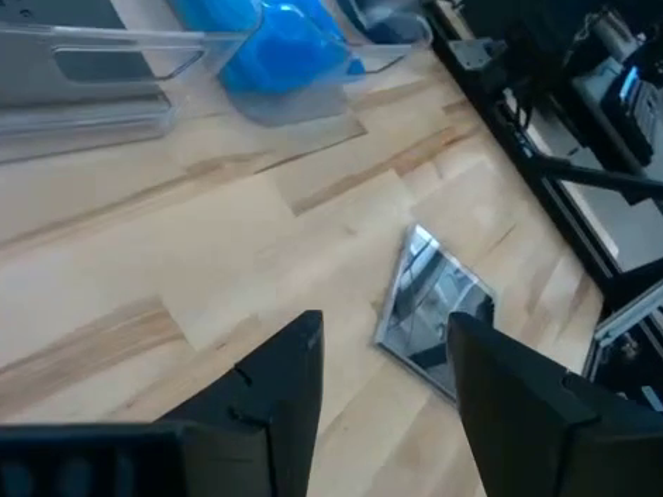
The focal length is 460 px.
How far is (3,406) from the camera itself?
20.8 centimetres

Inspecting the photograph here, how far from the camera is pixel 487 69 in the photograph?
26.63 inches

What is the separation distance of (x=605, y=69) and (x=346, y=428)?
1.158 meters

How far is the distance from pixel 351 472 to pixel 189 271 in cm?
17.9

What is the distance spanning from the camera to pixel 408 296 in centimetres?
42.7

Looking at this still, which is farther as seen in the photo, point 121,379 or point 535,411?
point 121,379

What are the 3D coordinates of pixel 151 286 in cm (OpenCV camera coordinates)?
(-10.7, 2.3, 27.5)

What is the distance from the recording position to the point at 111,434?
3.5 cm

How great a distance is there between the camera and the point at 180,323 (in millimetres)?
278

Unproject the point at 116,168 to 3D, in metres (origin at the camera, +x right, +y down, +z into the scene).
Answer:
(-0.135, -0.050, 0.289)

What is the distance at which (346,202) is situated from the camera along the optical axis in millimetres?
431

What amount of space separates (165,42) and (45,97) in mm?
97

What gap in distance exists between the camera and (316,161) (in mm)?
424

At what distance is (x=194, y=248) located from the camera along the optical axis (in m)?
0.304

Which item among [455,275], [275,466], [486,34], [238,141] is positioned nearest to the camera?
[275,466]

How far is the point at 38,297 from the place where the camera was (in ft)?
0.766

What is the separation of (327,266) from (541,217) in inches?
19.52

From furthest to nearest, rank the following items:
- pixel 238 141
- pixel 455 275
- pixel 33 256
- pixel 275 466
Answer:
pixel 455 275 > pixel 238 141 > pixel 33 256 > pixel 275 466

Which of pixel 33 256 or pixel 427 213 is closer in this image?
pixel 33 256

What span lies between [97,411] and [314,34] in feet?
1.025

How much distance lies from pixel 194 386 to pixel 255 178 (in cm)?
16.8

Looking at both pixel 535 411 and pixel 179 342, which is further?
pixel 179 342

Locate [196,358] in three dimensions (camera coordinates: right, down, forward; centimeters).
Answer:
(-8.1, 6.6, 27.6)
